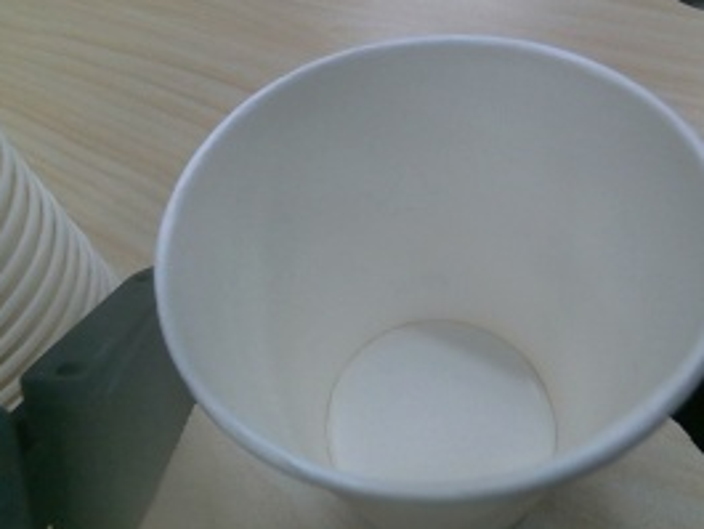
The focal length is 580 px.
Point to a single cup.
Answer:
(450,283)

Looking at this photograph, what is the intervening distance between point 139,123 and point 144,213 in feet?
0.163

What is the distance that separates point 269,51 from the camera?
0.244m

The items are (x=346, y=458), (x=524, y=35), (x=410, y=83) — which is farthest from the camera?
(x=524, y=35)

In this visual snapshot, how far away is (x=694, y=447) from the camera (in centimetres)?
12.8

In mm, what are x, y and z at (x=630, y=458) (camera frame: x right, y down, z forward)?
(63, 44, 128)

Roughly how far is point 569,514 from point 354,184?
0.086 m

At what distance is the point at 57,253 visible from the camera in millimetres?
131

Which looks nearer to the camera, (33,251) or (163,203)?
(33,251)

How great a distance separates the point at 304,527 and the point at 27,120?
19.8 cm

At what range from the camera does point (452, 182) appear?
0.096 meters

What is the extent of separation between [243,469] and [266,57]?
171 millimetres

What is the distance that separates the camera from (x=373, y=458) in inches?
4.39

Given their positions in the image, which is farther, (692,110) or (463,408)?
(692,110)

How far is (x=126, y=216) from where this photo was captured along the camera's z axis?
0.195m

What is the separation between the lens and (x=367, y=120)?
0.091 meters

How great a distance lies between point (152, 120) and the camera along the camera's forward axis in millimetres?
225

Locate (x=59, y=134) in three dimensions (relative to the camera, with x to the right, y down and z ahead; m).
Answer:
(-0.114, -0.051, 0.227)
